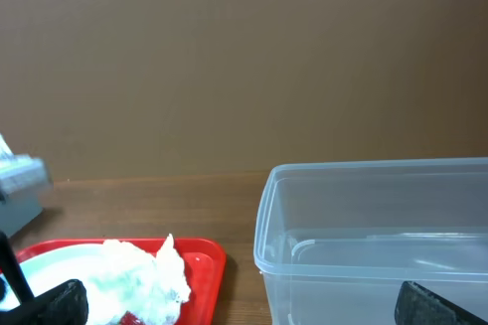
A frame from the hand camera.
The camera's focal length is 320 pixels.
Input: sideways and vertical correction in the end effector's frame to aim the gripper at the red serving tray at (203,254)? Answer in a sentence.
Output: Shift 5.0 cm left and 18.7 cm down.
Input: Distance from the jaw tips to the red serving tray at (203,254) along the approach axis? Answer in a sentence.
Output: I'd say 25.9 cm.
